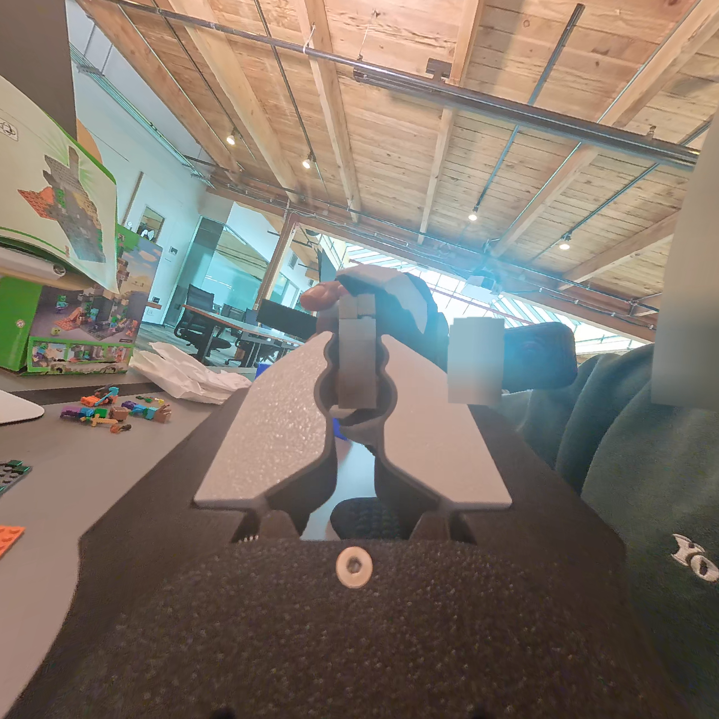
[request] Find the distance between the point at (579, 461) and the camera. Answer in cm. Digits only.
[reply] 33.6
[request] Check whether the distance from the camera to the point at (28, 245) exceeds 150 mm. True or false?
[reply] true
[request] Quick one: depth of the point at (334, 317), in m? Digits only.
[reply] 0.165
